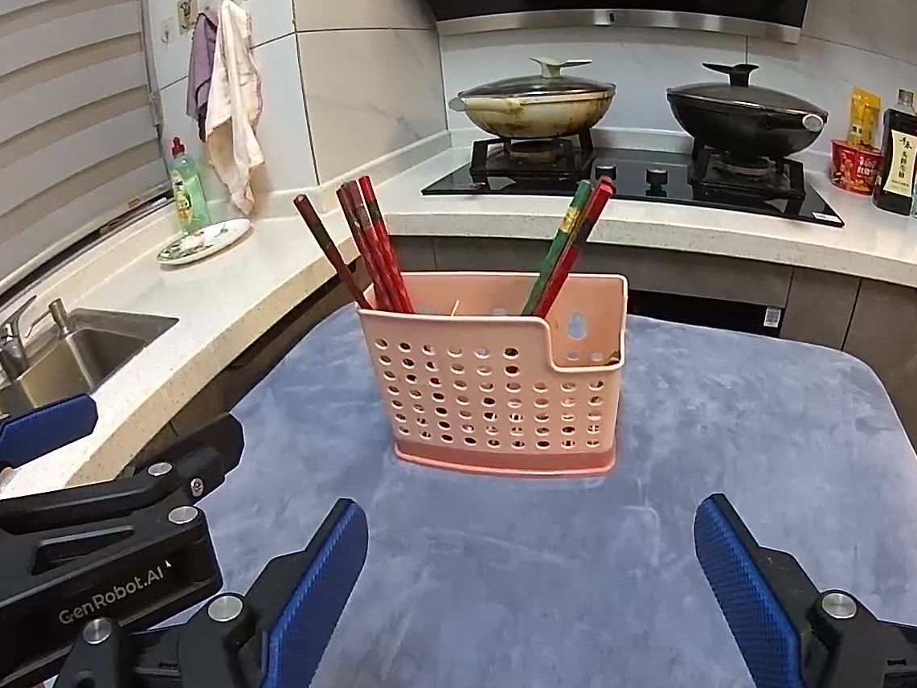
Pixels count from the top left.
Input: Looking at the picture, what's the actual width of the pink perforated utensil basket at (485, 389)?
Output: 17.9 cm
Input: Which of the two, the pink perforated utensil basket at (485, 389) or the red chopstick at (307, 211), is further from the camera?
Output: The pink perforated utensil basket
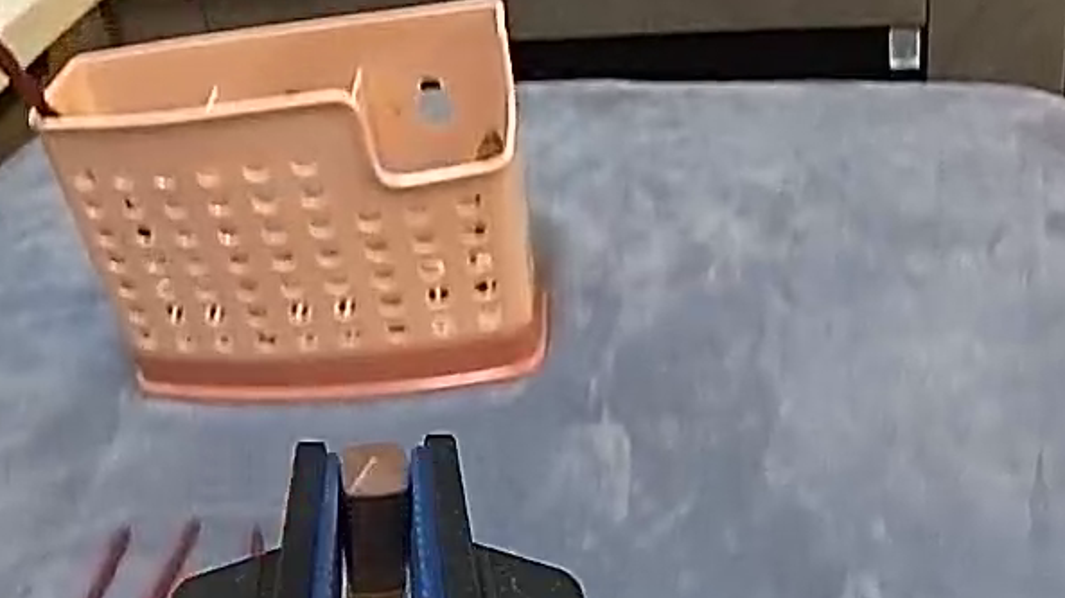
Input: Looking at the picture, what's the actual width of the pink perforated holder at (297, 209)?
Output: 18.2 cm
